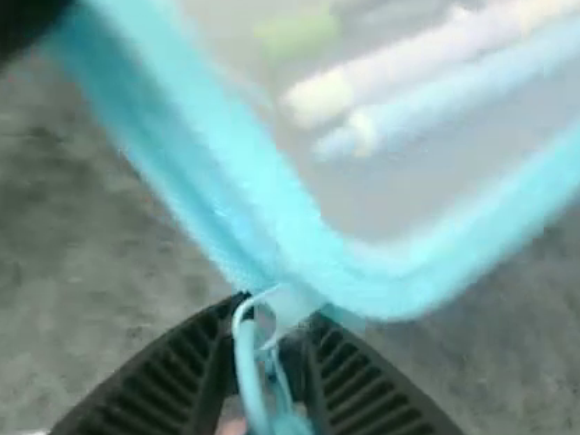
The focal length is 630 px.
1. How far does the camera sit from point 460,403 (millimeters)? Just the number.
243
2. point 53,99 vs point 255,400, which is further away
point 53,99
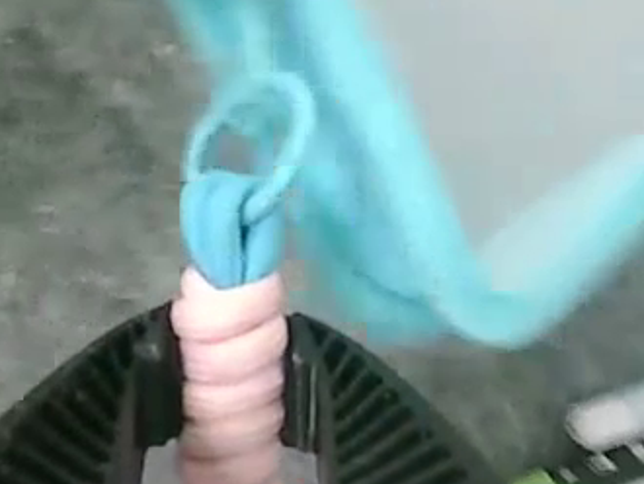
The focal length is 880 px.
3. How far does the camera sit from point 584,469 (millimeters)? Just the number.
252
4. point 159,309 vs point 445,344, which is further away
point 445,344
